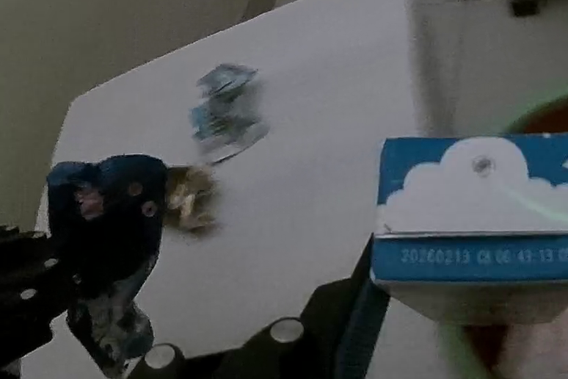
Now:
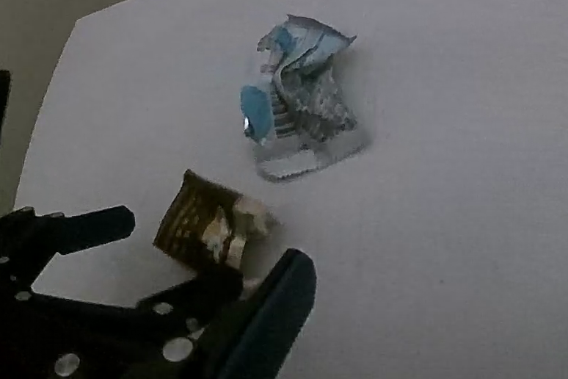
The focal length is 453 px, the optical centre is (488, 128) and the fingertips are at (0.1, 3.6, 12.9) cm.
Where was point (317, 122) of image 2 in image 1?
[236, 122]
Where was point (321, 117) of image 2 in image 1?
[238, 119]
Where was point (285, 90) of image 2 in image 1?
[215, 106]
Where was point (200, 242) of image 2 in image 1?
[167, 202]
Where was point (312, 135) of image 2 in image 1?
[235, 131]
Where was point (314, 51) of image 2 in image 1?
[232, 83]
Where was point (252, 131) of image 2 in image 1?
[198, 134]
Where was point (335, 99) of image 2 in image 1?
[244, 107]
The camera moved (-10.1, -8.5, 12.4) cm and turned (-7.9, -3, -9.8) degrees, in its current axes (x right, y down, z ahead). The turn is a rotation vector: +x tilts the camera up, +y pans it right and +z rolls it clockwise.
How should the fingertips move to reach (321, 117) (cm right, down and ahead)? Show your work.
In image 1: (238, 119)
Lens distortion: too large to triangulate
Depth by eye ~ 22.3 cm
Right of the camera ~ -8.6 cm
Down from the camera ~ -0.6 cm
From the fingertips = (right, down, depth) - fingertips = (-8.6, -0.6, 22.3) - (0.1, 3.6, 12.9) = (-8.7, -4.2, 9.4) cm
Between the fingers? no
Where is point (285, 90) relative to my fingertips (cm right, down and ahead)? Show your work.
In image 1: (215, 106)
Lens distortion: too large to triangulate
Depth by eye ~ 21.7 cm
Right of the camera ~ -10.5 cm
Down from the camera ~ -2.0 cm
From the fingertips = (right, down, depth) - fingertips = (-10.5, -2.0, 21.7) - (0.1, 3.6, 12.9) = (-10.6, -5.6, 8.8) cm
Between the fingers? no
